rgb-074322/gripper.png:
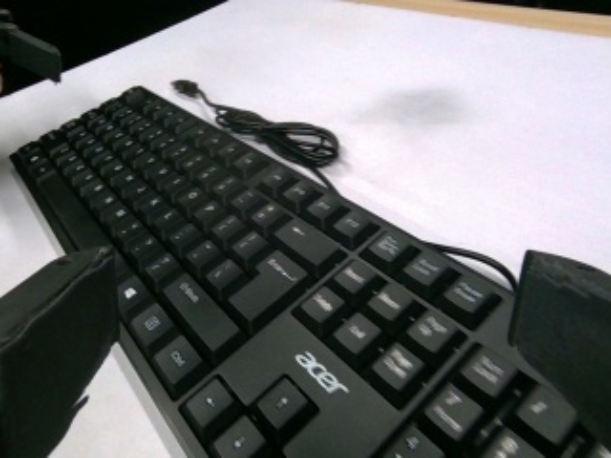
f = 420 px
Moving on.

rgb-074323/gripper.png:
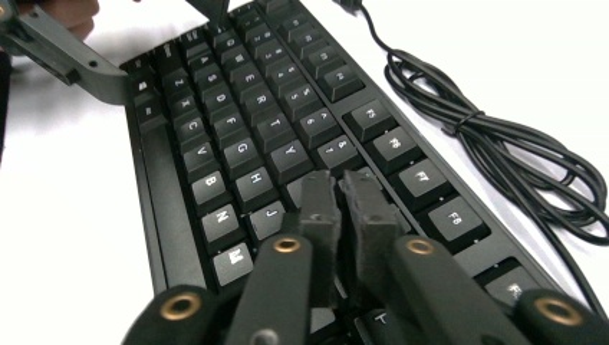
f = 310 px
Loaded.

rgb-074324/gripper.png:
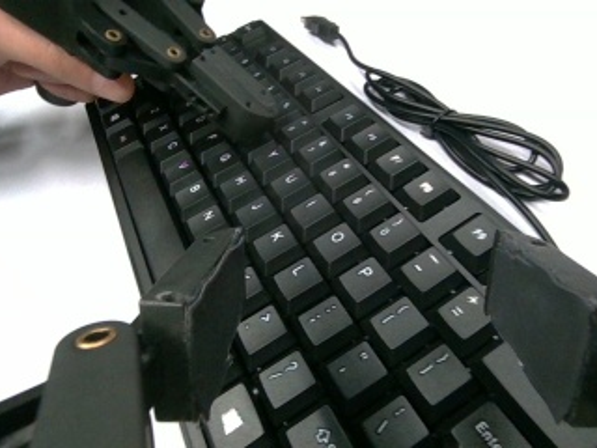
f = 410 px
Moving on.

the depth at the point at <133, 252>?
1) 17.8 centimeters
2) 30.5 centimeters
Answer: 1
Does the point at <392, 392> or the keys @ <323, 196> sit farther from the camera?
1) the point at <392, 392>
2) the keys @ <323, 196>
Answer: 2
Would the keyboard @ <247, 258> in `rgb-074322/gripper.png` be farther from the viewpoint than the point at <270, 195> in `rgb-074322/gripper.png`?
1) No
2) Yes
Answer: 1
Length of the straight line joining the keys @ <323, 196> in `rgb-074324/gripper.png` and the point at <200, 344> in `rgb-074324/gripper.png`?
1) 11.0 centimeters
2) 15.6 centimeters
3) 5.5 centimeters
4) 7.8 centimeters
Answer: 1
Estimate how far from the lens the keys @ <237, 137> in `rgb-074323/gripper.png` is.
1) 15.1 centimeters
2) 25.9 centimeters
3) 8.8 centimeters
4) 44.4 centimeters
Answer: 1
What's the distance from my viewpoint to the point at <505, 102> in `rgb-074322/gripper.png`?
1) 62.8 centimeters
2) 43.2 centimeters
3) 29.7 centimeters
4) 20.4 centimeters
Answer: 3
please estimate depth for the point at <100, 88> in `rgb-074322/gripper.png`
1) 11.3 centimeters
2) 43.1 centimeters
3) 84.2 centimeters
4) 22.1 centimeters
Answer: 2
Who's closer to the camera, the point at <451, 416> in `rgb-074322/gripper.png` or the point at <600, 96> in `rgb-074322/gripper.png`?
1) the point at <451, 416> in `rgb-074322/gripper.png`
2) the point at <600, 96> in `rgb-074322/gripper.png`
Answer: 1
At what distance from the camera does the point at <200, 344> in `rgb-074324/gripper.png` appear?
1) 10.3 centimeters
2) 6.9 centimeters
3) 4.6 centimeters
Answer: 2
